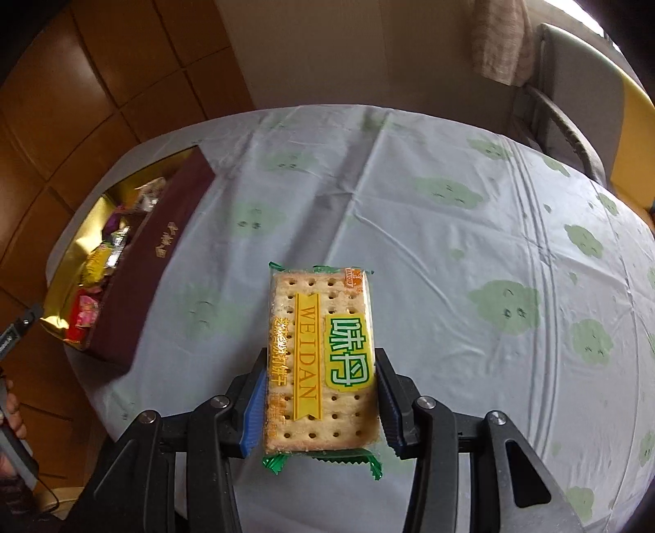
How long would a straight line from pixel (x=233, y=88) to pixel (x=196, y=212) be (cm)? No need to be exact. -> I get 129 cm.
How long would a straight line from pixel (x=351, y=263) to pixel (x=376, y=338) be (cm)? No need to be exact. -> I get 6 cm.
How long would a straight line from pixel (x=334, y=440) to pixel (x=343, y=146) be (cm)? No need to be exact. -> I get 29 cm.
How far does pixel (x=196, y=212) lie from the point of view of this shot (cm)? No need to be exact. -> Roughly 26 cm.
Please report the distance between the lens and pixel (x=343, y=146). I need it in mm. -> 270 mm or so.
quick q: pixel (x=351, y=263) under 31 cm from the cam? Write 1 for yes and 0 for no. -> 1
